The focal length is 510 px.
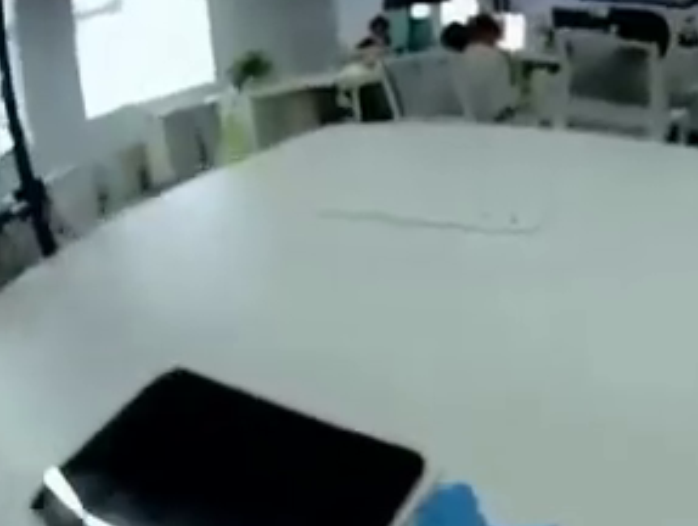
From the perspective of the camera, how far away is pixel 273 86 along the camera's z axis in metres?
4.077

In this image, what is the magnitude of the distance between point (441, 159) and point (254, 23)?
533.9 centimetres

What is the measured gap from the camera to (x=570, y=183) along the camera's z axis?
667mm

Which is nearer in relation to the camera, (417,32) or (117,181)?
(417,32)

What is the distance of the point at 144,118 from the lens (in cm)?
466.5

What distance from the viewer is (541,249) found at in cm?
48.4

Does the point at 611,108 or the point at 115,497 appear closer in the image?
the point at 115,497

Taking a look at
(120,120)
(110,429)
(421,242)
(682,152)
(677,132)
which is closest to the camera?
(110,429)

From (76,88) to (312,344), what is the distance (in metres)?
4.862

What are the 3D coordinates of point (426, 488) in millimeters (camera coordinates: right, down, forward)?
(36, 111, 235)

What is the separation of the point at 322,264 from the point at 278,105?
3763mm

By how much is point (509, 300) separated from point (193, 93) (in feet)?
17.302

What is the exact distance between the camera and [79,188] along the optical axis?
13.968 feet

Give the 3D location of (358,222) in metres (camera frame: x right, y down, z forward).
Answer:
(0.011, -0.048, 0.618)

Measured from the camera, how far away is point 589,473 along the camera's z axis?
0.749 ft

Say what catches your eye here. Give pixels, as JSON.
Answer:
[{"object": "mirror", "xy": [239, 517]}]

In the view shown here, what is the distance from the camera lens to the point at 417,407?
303 mm

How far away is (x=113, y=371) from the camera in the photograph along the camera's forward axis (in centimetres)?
41.1
